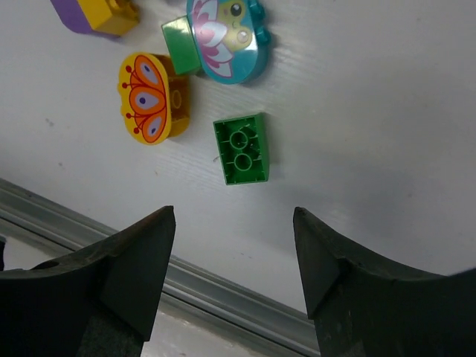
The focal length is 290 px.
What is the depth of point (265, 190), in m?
0.23
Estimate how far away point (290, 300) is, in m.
0.26
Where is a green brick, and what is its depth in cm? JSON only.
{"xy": [240, 135], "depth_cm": 21.0}
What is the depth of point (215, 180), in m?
0.24
